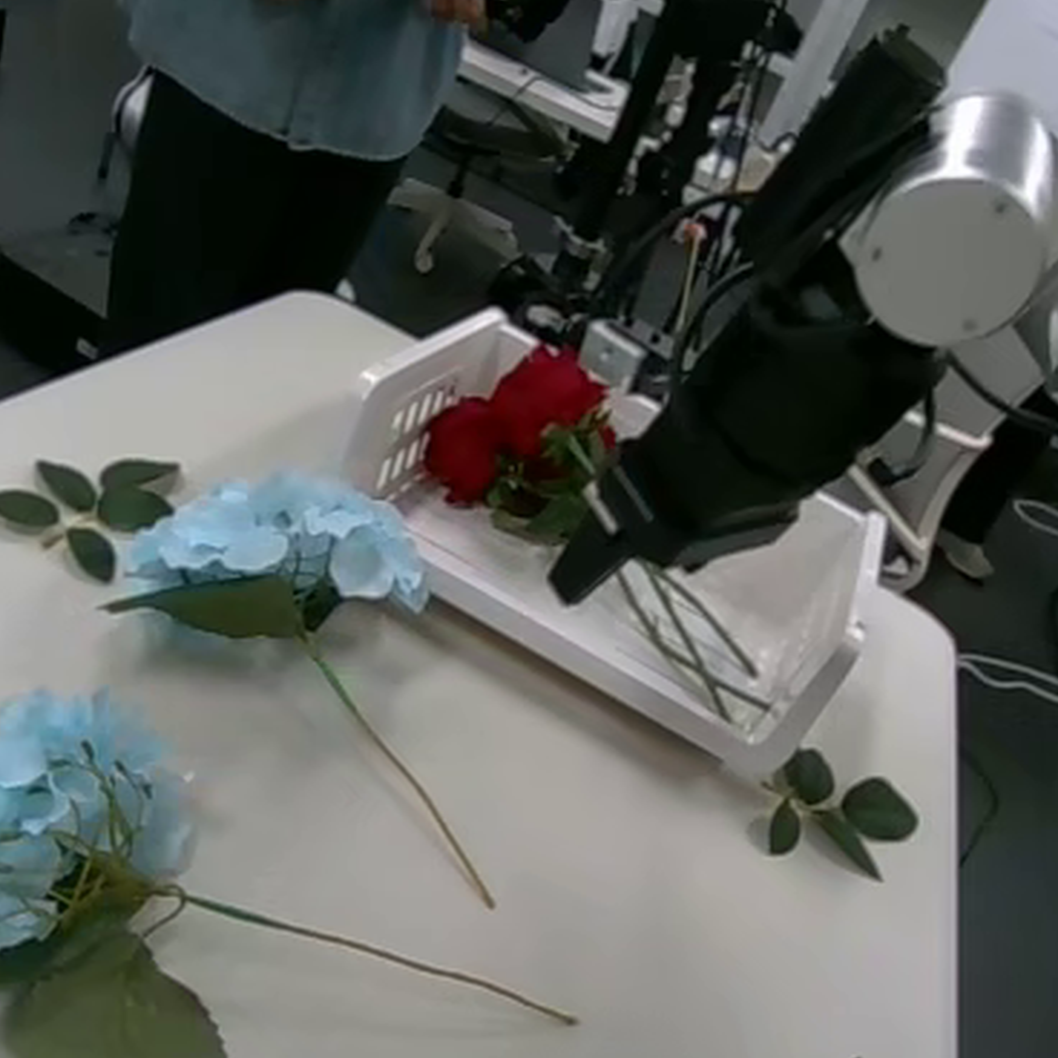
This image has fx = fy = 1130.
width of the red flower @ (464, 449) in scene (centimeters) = 5.1
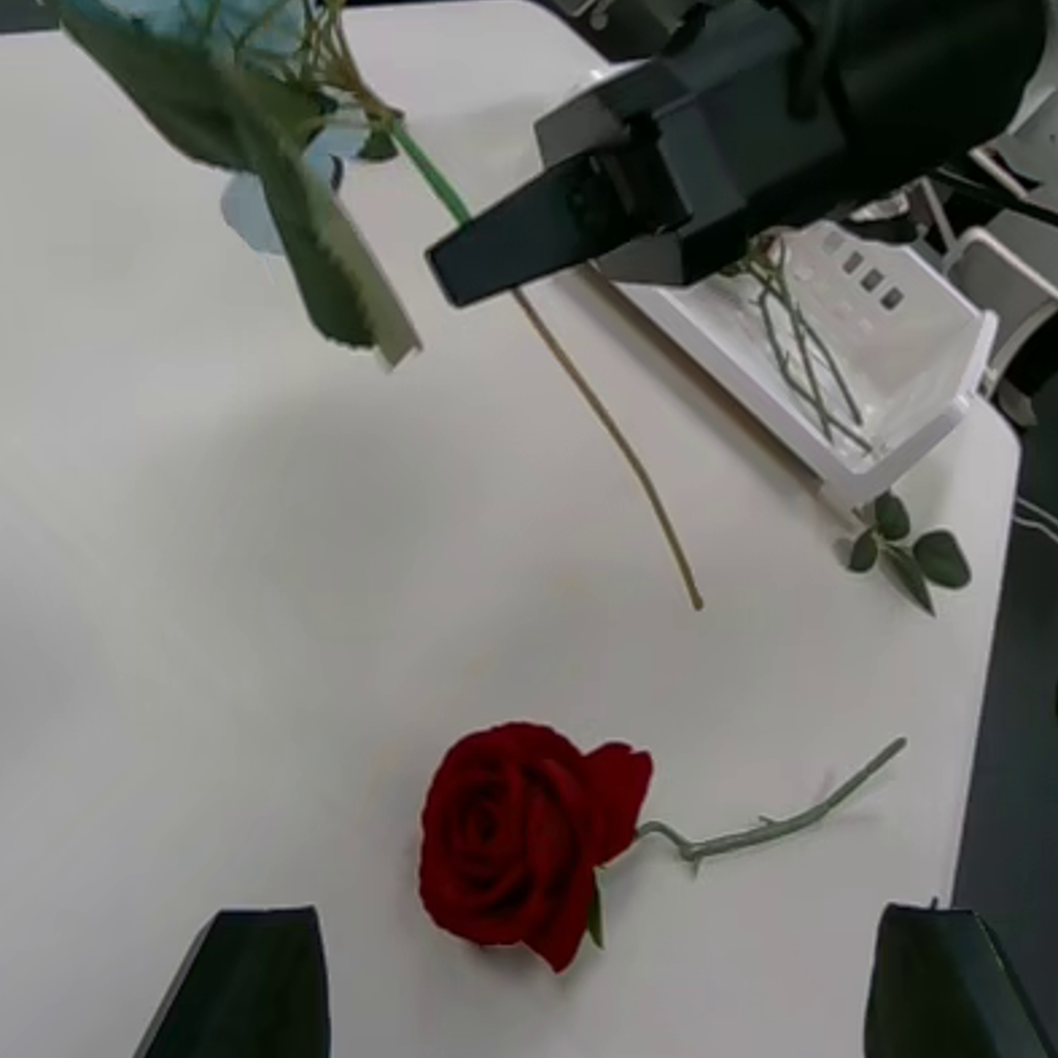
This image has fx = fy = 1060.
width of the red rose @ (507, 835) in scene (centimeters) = 7.3
